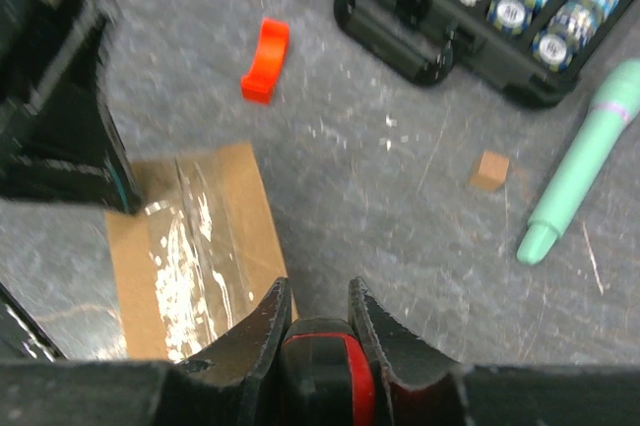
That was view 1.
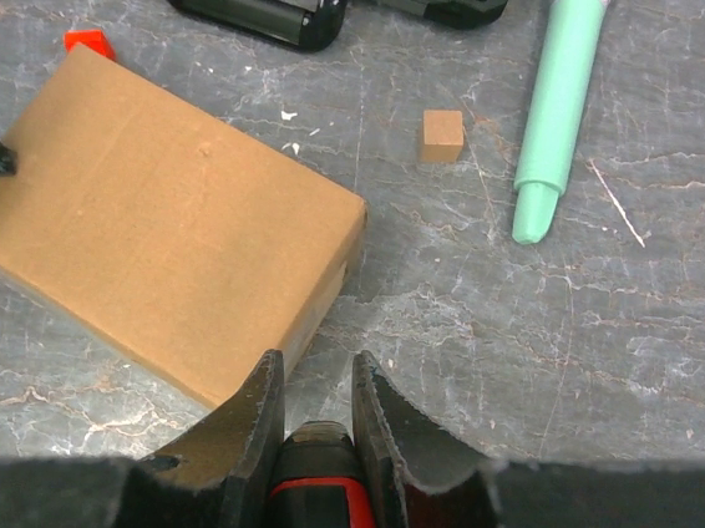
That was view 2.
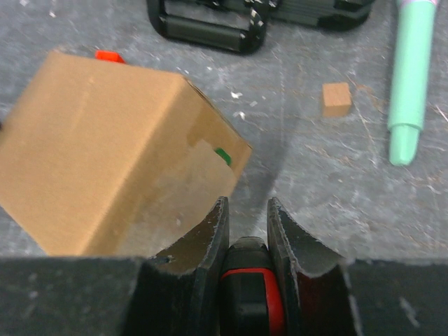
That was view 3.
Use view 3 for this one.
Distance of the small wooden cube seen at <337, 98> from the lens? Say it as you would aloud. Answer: twelve inches
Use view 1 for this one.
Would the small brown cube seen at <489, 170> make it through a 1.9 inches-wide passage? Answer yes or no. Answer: yes
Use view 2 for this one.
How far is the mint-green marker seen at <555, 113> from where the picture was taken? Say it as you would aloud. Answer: thirteen inches
